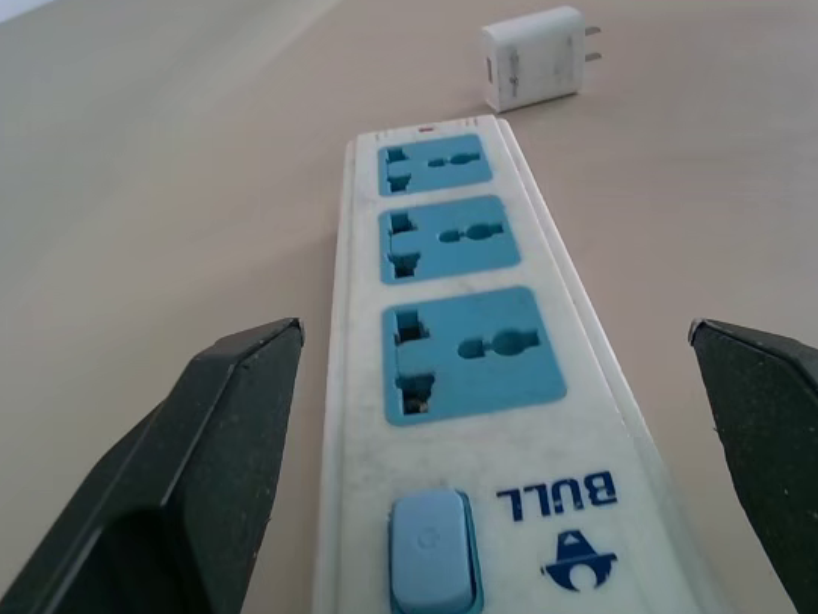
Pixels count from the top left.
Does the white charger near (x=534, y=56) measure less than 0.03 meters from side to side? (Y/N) N
